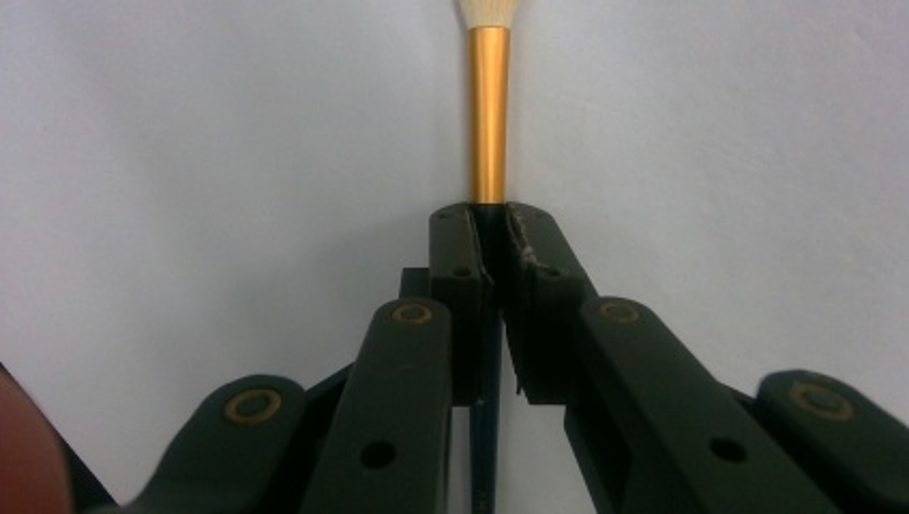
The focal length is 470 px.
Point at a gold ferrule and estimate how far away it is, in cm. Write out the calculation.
Position in the image: (487, 37)
Edges: (489, 28), (489, 202)
Size in pixels = 202 - 28 = 174 px
Real size: about 3.5 cm
Depth = focal length * real size / size in pixels = 470 * 3.5 / 174 = 9.5 cm
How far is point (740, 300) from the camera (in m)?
0.111
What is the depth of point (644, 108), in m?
0.100
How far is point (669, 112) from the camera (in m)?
0.101
